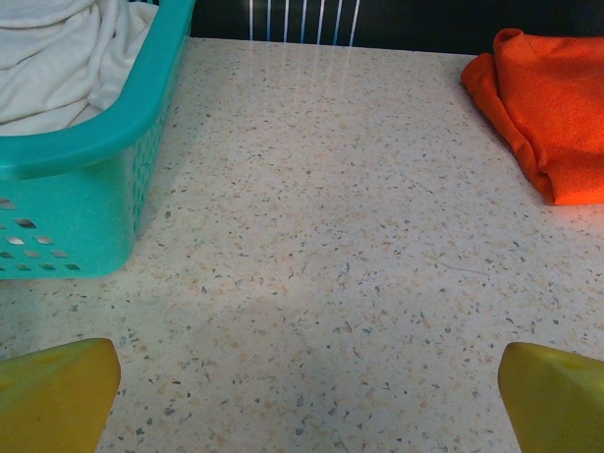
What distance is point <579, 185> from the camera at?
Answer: 25.3 cm.
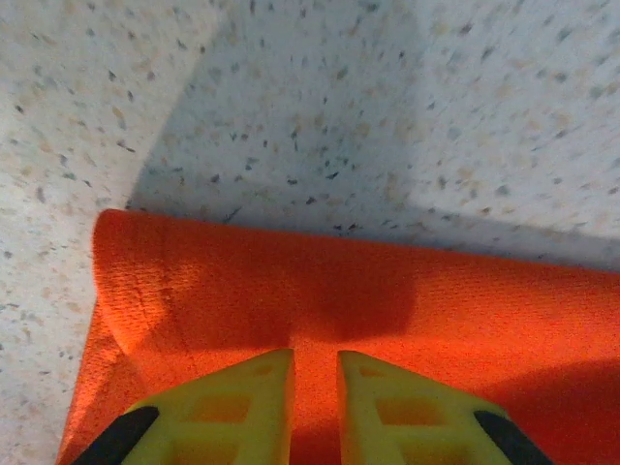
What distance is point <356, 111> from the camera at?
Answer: 9.8 cm.
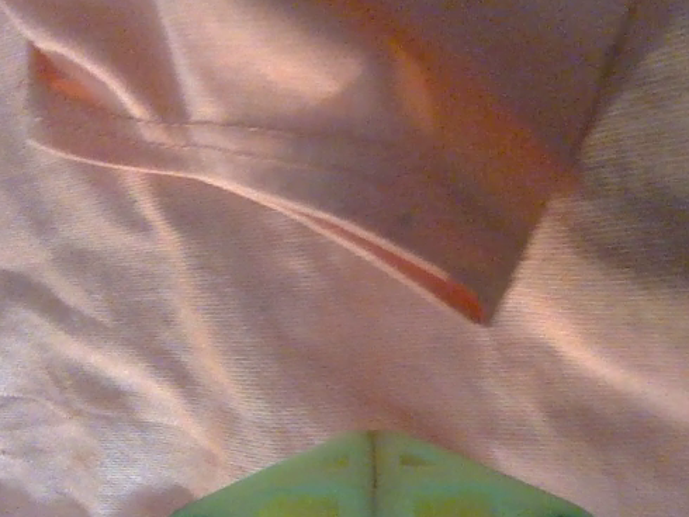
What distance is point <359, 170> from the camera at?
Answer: 11.8 cm.
